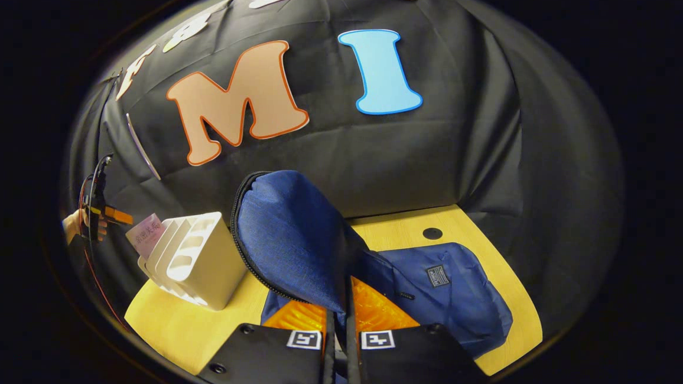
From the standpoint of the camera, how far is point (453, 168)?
0.475m

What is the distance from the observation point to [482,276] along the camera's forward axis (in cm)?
23.8

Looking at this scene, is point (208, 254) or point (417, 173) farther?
point (417, 173)

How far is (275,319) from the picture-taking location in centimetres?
7.4

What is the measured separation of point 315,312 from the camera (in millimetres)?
84

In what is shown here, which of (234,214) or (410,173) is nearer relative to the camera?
(234,214)

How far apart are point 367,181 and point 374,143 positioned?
0.383ft

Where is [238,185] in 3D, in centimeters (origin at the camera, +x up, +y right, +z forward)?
(2.5, -30.0, 49.7)

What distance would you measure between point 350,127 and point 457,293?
17.65 inches

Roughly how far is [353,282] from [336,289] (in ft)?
0.097

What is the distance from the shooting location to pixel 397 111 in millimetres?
399

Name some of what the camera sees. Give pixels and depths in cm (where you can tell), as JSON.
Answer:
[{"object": "yellow table", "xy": [166, 321]}, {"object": "pink book", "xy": [146, 233]}, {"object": "bookshelf", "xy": [202, 266], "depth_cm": 29.0}, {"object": "schoolbag", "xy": [456, 301], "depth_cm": 21.8}]

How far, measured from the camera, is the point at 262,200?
111 millimetres

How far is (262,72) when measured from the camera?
13.07 inches

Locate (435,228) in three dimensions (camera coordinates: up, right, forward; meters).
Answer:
(-0.114, 0.263, 0.476)

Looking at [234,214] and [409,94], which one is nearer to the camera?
[234,214]

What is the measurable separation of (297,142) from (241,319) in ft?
1.578

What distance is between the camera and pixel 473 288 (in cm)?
22.6
